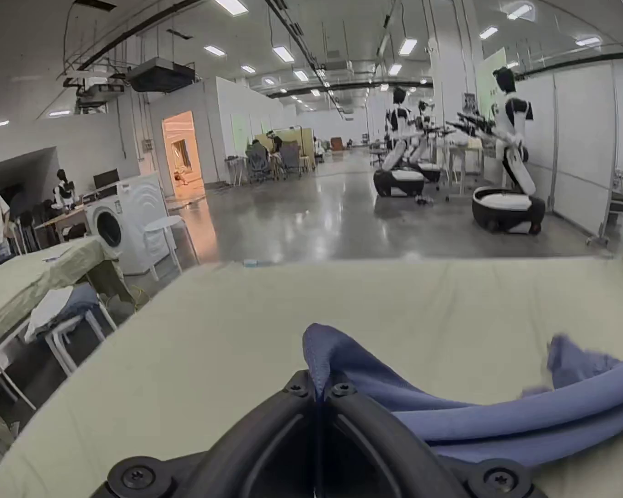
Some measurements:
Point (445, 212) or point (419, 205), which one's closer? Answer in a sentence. Between point (419, 205) and point (445, 212), the lens is nearest to point (445, 212).
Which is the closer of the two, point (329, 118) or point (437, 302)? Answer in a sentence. Between point (329, 118) and point (437, 302), the one that comes first in depth is point (437, 302).
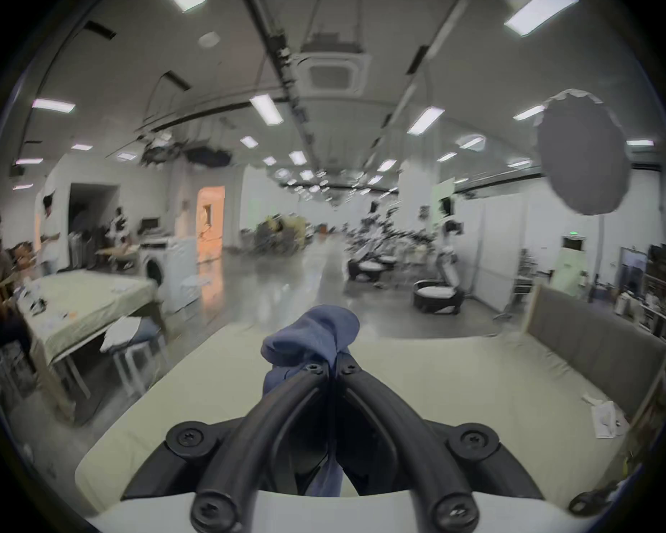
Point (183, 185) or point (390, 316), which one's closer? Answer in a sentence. Between point (390, 316) and point (183, 185), the lens is nearest to point (390, 316).
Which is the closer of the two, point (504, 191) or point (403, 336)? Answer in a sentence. Between point (504, 191) and point (403, 336), the one that comes first in depth is point (403, 336).
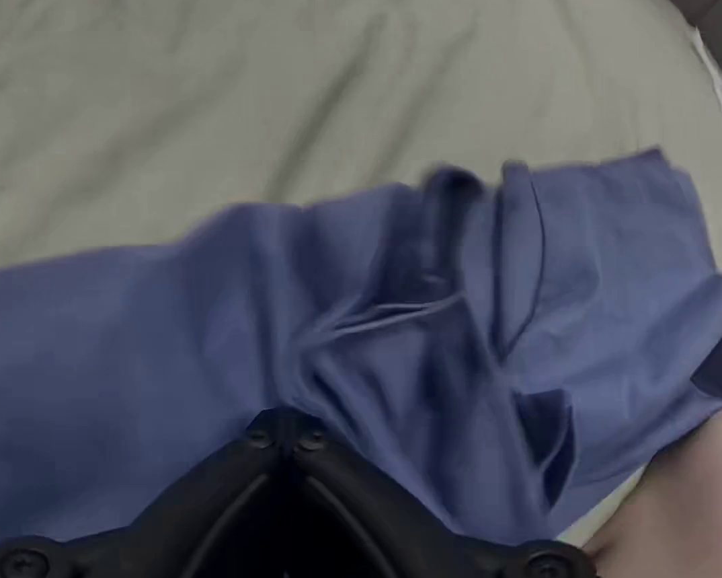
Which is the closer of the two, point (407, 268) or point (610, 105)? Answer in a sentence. Between point (407, 268) and point (610, 105), the one that comes first in depth is point (407, 268).
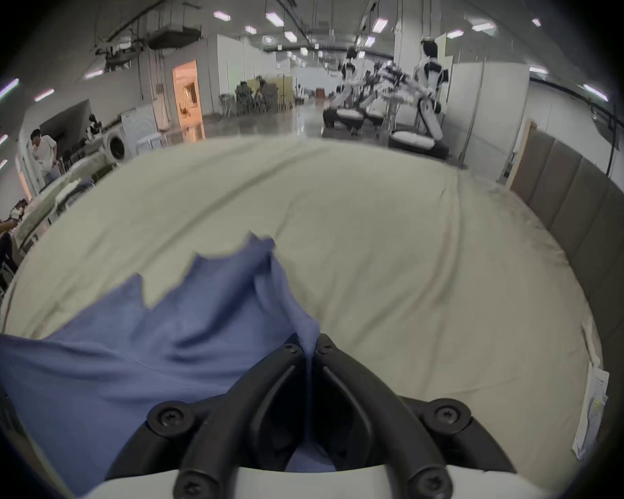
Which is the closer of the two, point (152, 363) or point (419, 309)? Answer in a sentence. Between point (152, 363) and point (419, 309), the one that comes first in depth is point (152, 363).
